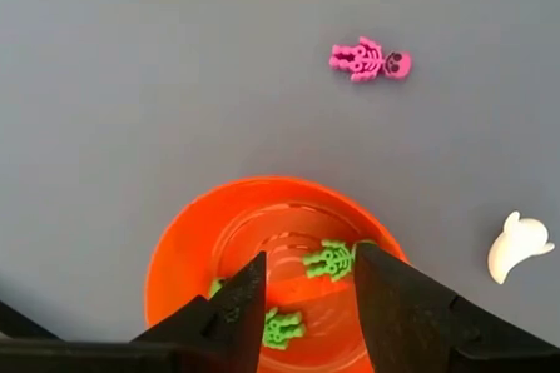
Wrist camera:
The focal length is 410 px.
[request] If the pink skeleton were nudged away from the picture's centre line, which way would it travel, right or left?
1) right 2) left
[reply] 1) right
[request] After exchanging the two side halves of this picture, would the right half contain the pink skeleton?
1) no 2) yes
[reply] 1) no
